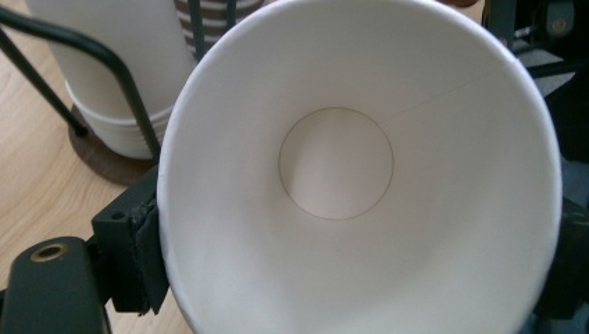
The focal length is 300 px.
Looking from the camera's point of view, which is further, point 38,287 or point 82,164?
point 82,164

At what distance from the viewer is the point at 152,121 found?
0.582 ft

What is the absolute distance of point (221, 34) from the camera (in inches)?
8.72

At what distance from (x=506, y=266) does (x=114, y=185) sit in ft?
0.745

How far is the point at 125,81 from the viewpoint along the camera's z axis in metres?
0.126

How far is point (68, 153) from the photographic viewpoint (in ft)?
0.708

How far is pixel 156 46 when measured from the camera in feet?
0.497

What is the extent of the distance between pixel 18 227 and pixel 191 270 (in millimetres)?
192

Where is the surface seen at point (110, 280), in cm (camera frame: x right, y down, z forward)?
(-3.8, 2.3, 6.2)

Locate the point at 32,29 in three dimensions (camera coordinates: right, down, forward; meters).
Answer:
(-0.091, -0.048, 0.104)

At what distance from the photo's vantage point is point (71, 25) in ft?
0.409

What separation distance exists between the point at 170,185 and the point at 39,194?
0.196m

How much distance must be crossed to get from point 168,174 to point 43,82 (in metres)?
0.156

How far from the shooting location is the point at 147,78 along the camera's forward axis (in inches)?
6.21

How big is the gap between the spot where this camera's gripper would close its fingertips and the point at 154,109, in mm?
116

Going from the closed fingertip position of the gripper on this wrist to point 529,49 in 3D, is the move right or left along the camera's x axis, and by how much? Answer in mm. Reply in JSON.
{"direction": "right", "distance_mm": 107}

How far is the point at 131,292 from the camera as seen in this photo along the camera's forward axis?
6.4cm

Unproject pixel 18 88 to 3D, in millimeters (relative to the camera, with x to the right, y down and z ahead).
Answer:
(-212, -61, 230)

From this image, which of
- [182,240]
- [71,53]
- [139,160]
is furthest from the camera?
[139,160]

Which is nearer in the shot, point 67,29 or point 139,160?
point 67,29

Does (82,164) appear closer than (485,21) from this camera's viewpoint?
No

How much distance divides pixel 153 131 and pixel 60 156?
10.0 centimetres

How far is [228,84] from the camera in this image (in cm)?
7.3

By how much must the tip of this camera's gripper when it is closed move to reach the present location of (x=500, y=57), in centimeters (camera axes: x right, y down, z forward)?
(3.2, -2.4, -5.1)

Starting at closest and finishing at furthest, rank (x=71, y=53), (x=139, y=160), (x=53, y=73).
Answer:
(x=71, y=53) → (x=139, y=160) → (x=53, y=73)

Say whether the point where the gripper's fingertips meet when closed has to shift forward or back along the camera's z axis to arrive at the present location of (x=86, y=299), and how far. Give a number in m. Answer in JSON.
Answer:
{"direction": "back", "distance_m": 0.064}

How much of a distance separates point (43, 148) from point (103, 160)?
1.89 inches
